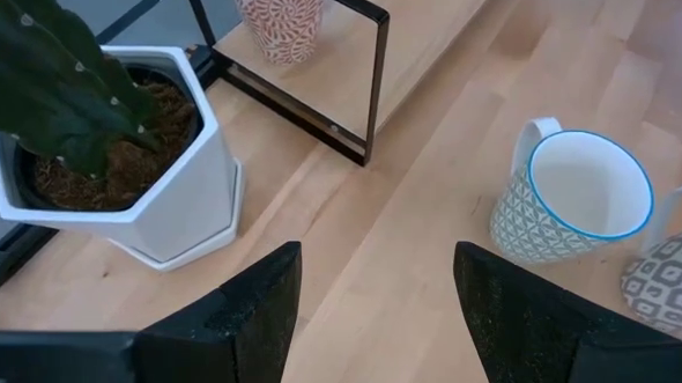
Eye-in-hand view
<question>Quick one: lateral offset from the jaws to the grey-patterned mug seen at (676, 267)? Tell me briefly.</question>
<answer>0.231 m right to line up with the grey-patterned mug seen at (676, 267).</answer>
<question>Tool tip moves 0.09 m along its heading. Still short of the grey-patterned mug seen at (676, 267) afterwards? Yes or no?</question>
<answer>yes</answer>
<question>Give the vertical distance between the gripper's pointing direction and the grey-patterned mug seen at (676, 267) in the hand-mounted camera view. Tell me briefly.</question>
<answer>The grey-patterned mug seen at (676, 267) is 0.089 m down.</answer>
